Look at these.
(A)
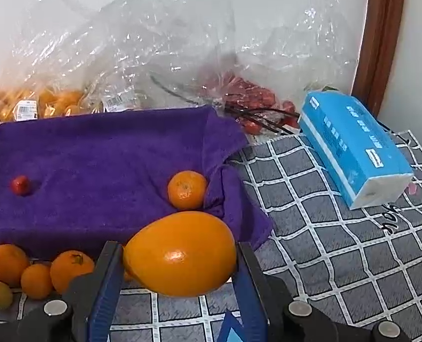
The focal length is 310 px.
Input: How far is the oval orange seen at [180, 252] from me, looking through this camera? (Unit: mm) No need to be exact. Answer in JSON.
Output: {"result_mm": 96}
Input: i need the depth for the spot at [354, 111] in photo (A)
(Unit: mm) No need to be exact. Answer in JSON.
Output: {"result_mm": 365}
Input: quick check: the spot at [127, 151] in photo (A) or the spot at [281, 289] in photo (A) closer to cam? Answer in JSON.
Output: {"result": "spot at [281, 289] in photo (A)"}
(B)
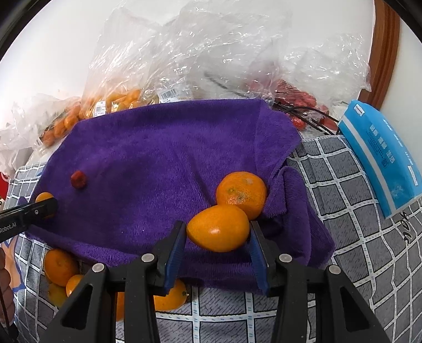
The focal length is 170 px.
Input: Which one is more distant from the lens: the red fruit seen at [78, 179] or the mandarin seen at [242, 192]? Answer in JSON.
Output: {"result": "red fruit"}
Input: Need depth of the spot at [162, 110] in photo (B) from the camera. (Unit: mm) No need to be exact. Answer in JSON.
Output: {"result_mm": 229}
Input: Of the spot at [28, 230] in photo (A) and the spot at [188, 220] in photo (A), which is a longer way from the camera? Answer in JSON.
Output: {"result": "spot at [28, 230] in photo (A)"}
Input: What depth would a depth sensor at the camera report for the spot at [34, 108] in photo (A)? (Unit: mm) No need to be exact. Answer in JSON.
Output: {"result_mm": 428}
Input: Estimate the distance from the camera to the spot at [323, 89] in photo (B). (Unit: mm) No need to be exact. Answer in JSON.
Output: {"result_mm": 245}
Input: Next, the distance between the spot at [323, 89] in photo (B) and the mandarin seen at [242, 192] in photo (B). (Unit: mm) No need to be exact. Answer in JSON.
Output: {"result_mm": 283}
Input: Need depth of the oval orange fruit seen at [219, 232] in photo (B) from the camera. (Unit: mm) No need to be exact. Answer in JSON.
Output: {"result_mm": 90}
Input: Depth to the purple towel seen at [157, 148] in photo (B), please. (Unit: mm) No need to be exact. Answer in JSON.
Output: {"result_mm": 213}
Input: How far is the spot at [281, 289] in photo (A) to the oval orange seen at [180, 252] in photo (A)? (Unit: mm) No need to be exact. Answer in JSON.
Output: {"result_mm": 35}
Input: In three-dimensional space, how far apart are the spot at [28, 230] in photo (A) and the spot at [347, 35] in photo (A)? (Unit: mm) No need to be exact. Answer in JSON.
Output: {"result_mm": 629}
